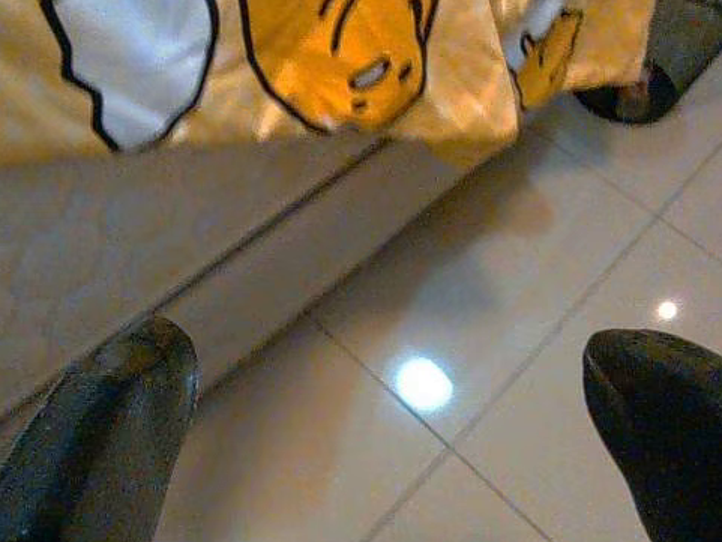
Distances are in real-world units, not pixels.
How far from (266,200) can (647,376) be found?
1.530ft

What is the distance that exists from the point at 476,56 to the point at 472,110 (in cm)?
3.6

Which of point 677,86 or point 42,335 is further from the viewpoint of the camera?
point 677,86

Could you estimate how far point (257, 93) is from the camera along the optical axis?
38.2 cm

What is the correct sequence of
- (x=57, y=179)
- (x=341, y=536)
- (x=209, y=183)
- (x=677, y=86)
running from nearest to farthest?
1. (x=57, y=179)
2. (x=209, y=183)
3. (x=341, y=536)
4. (x=677, y=86)

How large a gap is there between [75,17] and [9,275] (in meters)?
0.165

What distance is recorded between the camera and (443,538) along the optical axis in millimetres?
721

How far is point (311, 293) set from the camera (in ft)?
2.568

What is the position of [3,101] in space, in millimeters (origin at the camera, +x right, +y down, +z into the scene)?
(-168, -80, 283)

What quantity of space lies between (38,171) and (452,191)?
0.707m

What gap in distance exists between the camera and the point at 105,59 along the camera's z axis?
1.004 feet

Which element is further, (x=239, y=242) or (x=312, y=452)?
(x=312, y=452)

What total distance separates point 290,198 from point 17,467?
505 millimetres

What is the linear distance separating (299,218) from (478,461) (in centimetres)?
40.1

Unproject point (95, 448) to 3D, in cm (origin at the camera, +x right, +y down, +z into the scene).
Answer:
(-2.9, 1.9, 6.5)

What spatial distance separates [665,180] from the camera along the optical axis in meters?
1.037

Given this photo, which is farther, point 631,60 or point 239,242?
point 631,60

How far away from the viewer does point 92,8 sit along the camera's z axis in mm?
293

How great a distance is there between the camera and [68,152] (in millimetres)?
315

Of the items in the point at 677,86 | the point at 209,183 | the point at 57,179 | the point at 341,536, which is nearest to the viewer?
the point at 57,179

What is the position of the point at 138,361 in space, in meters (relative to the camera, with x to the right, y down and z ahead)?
(-0.031, 0.012, 0.083)

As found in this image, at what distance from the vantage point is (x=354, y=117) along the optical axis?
1.376ft

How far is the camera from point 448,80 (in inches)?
16.51
